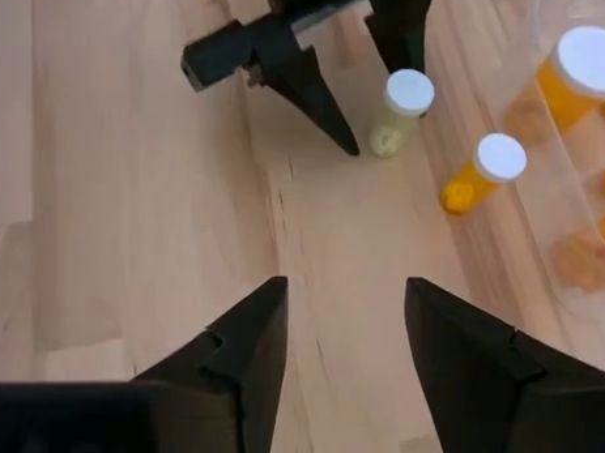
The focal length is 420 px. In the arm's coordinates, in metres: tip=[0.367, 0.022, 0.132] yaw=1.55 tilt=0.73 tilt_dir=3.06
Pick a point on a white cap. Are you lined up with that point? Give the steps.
White cap: pixel (595, 60)
Going straight down, the gripper lands at: (318, 341)
Error right in the picture ≈ 0.152 m
Error up in the picture ≈ 0.146 m
Picture right, in the arm's axes = (cos(yaw), sin(yaw)) = (cos(1.55), sin(1.55)) = (0.021, 1.000)
Picture up, in the arm's axes = (-sin(yaw), cos(yaw)) = (-1.000, 0.021)
Move = error right * picture right + error up * picture up = 0.152 * (0.021, 1.000) + 0.146 * (-1.000, 0.021) = (-0.143, 0.155) m
New position = tip + move = (0.367, 0.022) + (-0.143, 0.155) = (0.224, 0.177) m
Length of the move = sqrt((-0.143)^2 + 0.155^2) = 0.211 m
Lined up (within 0.02 m)? 0.211 >= 0.02, so no
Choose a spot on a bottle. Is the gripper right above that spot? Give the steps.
Bottle: pixel (409, 92)
Going straight down, the gripper lands at: (318, 341)
Error right in the picture ≈ 0.046 m
Error up in the picture ≈ 0.125 m
Picture right, in the arm's axes = (cos(yaw), sin(yaw)) = (cos(1.55), sin(1.55)) = (0.021, 1.000)
Picture up, in the arm's axes = (-sin(yaw), cos(yaw)) = (-1.000, 0.021)
Move = error right * picture right + error up * picture up = 0.046 * (0.021, 1.000) + 0.125 * (-1.000, 0.021) = (-0.124, 0.049) m
New position = tip + move = (0.367, 0.022) + (-0.124, 0.049) = (0.243, 0.071) m
Length of the move = sqrt((-0.124)^2 + 0.049^2) = 0.133 m
Lined up (within 0.02 m)? 0.133 >= 0.02, so no
